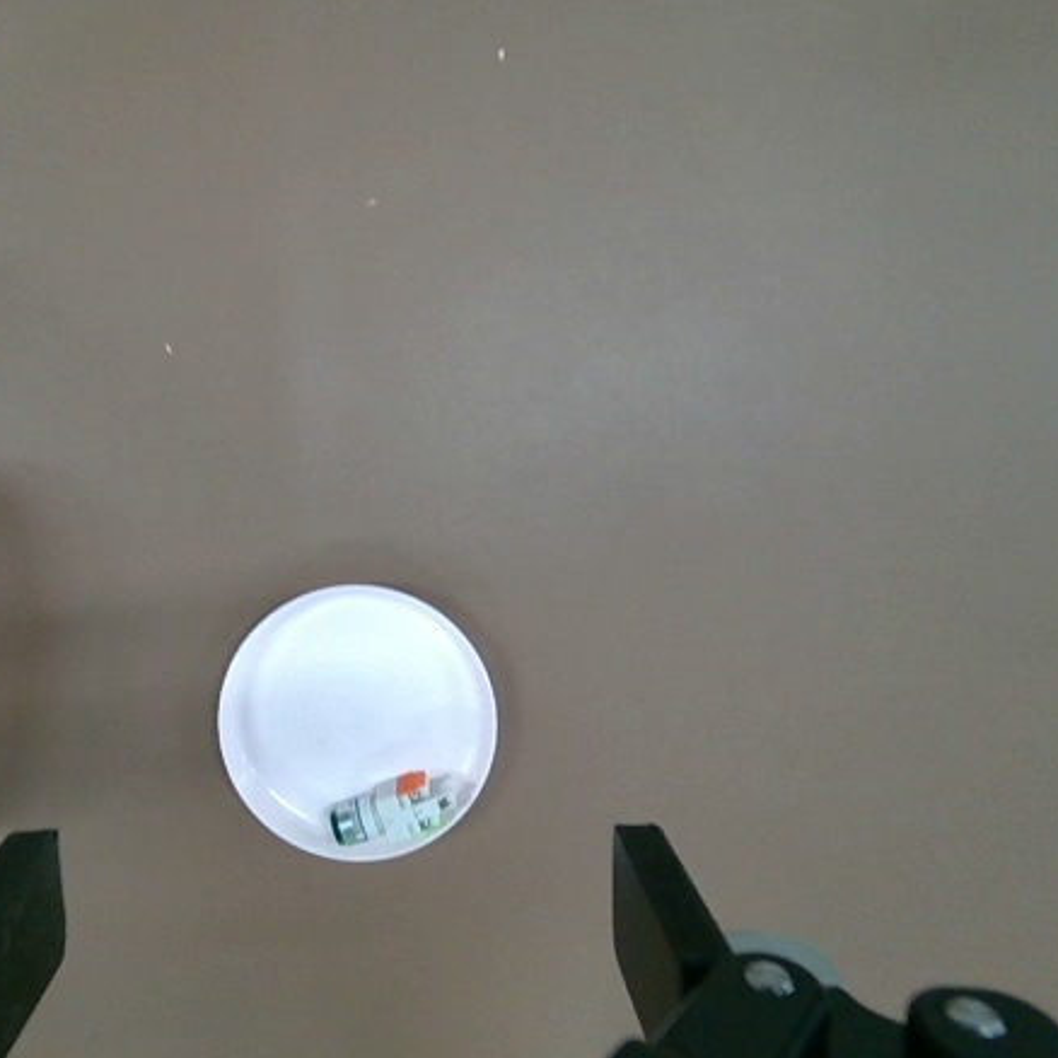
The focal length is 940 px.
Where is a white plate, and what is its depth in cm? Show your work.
Pixel: (353, 689)
Endpoints: (225, 679), (488, 767)
Apparent span = sqrt((488 - 225)**2 + (767 - 679)**2) = 277 px
Physical span ~ 18.5 cm
Distance from the camera = focal length * physical span / apparent span = 940 * 18.5 / 277 = 62.8 cm
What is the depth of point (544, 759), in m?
0.630
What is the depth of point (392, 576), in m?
0.631
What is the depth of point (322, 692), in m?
0.633
